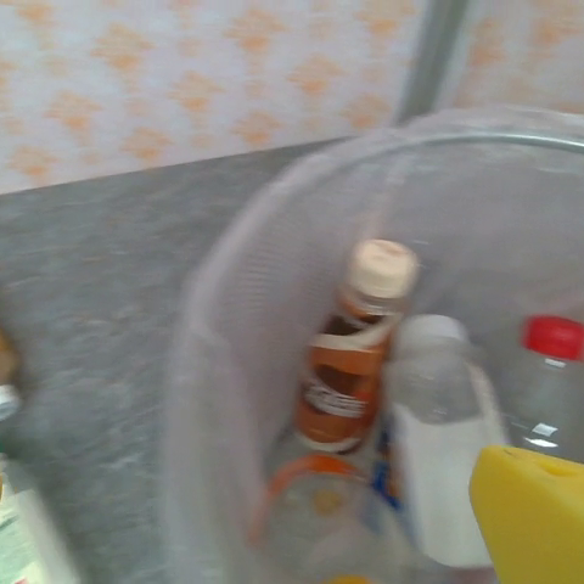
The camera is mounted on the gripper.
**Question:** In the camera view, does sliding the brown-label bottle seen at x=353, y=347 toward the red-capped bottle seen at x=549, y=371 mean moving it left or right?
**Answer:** right

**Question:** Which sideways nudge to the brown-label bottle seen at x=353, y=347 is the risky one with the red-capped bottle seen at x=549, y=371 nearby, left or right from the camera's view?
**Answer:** right

